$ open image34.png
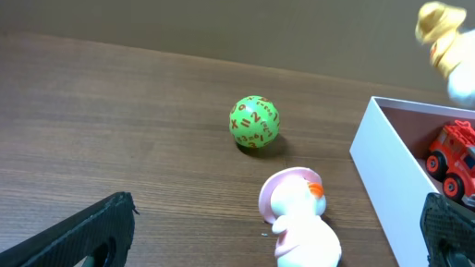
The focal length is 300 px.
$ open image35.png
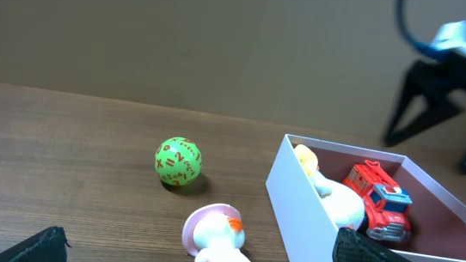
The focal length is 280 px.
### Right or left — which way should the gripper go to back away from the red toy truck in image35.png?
Left.

